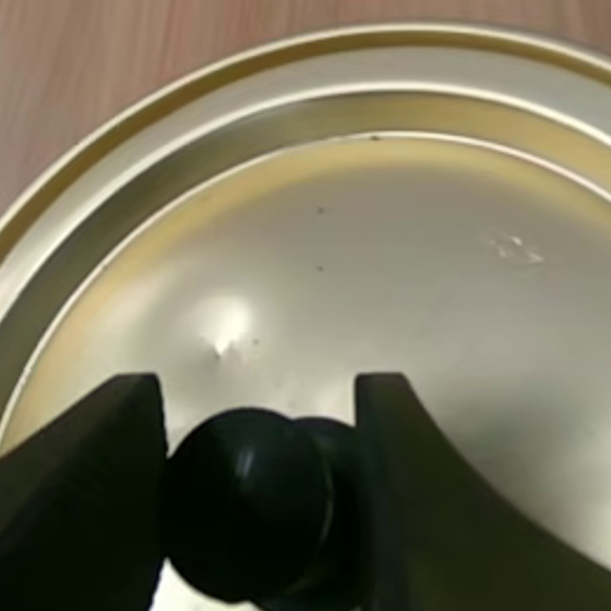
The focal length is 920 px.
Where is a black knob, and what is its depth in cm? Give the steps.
Location: (256, 488)
Opposite edges: (261, 410), (261, 607)
Apparent size = 607 − 410 = 197 px
Physical size ≈ 2.3 cm
Depth = focal length × physical size / apparent size = 920 × 2.3 / 197 = 10.7 cm
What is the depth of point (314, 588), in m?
0.11
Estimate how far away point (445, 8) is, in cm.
25.1
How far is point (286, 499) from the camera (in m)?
0.11
